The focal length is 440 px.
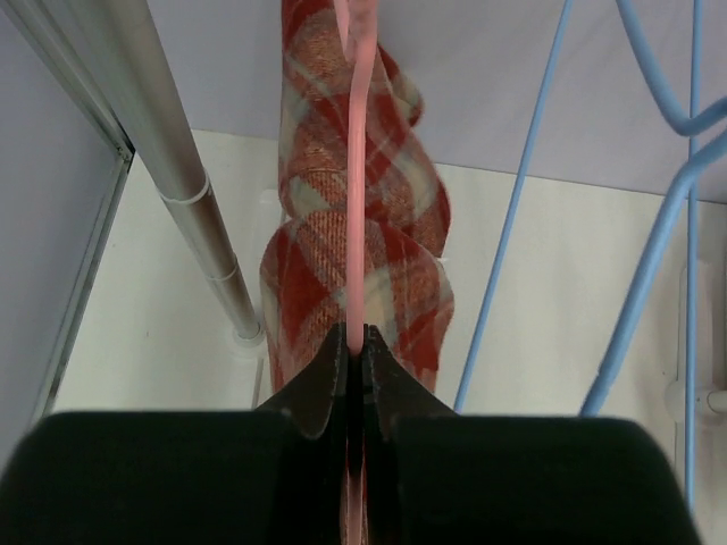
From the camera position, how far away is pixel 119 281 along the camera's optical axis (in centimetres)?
52.5

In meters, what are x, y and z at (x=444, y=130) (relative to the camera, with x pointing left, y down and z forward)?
(-0.099, -0.182, 0.550)

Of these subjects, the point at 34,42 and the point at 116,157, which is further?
the point at 116,157

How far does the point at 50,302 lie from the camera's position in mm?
517

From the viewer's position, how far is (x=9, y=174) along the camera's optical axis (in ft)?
1.410

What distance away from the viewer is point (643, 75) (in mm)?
436

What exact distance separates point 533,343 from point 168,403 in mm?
433

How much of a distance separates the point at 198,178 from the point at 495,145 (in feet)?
1.560

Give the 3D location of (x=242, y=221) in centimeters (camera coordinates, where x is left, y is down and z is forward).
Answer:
(15.6, -6.9, 56.1)

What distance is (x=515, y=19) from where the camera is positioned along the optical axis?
0.393 meters

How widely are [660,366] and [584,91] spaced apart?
1.151 ft

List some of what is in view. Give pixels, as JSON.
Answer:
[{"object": "thin pink hanger", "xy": [354, 170]}]

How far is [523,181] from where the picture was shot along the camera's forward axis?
0.609m

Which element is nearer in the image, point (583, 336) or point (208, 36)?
point (208, 36)

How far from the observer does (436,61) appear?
44.8cm

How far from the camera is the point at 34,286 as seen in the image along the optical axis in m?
0.487

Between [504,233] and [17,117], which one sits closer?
[17,117]

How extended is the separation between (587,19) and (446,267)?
0.297 m
